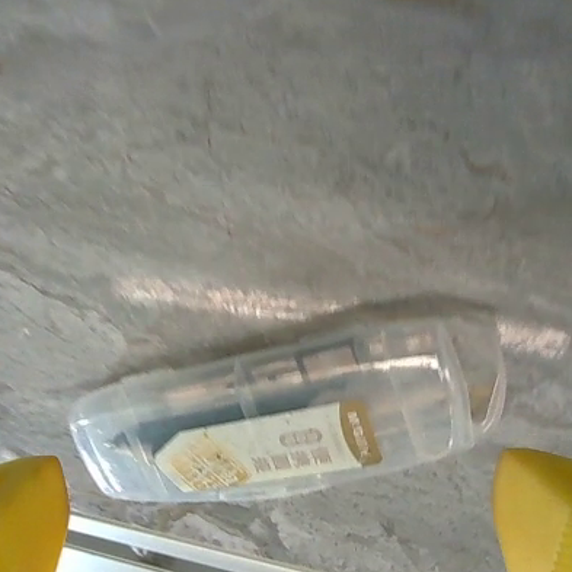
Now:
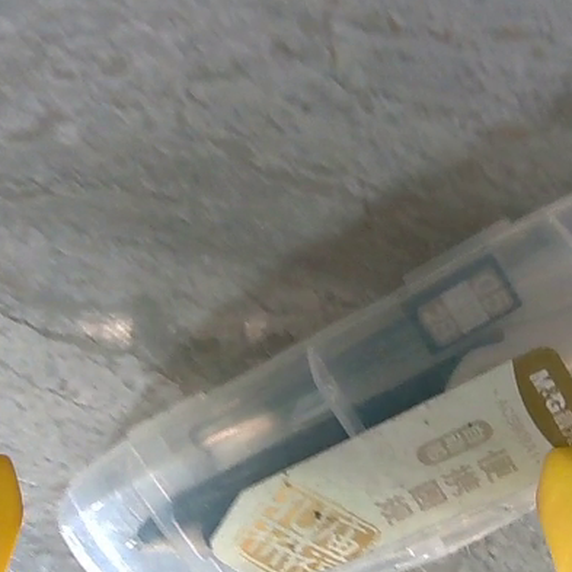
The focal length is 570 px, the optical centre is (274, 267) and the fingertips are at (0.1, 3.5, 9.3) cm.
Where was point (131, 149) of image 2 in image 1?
[96, 186]
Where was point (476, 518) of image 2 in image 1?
[304, 481]
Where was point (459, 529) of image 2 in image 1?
[294, 484]
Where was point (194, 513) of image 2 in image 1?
[149, 436]
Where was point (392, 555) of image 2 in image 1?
[255, 489]
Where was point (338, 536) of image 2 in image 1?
[227, 471]
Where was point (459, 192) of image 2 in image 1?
[281, 229]
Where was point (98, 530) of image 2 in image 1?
[91, 432]
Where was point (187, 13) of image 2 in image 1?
[127, 110]
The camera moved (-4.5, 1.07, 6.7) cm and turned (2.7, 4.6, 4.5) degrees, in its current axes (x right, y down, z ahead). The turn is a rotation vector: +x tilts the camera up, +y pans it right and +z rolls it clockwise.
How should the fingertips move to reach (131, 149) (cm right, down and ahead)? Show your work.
In image 1: (96, 186)
Lens distortion: small
With the camera's turn undone = (96, 186) rotated by (-2.7, -4.6, -4.5) degrees = (40, 228)
Parallax in x = 40 - 131 = -91 px
Pixels from centre = 40 - 274 = -234 px
Depth = (focal length × move right - pixels from centre × move ahead) / parallax = (570 × (-4.5) - (-234) × 6.7) / (-91) = (-2565 - (-1567.8)) / (-91) = -997.2 / (-91) = 11.0 cm
Right of the camera = (x - centre x) × depth / focal length = (131 - 274) × 11.0 / 570 = -2.8 cm
Down from the camera = (y - centre y) × depth / focal length = (149 - 267) × 11.0 / 570 = -2.3 cm
Offset = (right, down, depth) - fingertips = (-2.8, -2.3, 11.0) - (0.1, 3.5, 9.3) = (-2.9, -5.8, 1.7) cm
Between the fingers? no
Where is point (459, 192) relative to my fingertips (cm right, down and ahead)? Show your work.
In image 1: (281, 229)
Lens distortion: small
With the camera's turn undone = (281, 229) rotated by (-2.7, -4.6, -4.5) degrees = (233, 257)
Parallax in x = 233 - 459 = -226 px
Pixels from centre = 233 - 274 = -41 px
Depth = (focal length × move right - pixels from centre × move ahead) / parallax = (570 × (-4.5) - (-41) × 6.7) / (-226) = (-2565 - (-274.7)) / (-226) = -2290.3 / (-226) = 10.1 cm
Right of the camera = (x - centre x) × depth / focal length = (459 - 274) × 10.1 / 570 = 3.3 cm
Down from the camera = (y - centre y) × depth / focal length = (192 - 267) × 10.1 / 570 = -1.3 cm
Offset = (right, down, depth) - fingertips = (3.3, -1.3, 10.1) - (0.1, 3.5, 9.3) = (3.2, -4.8, 0.8) cm
Between the fingers? no
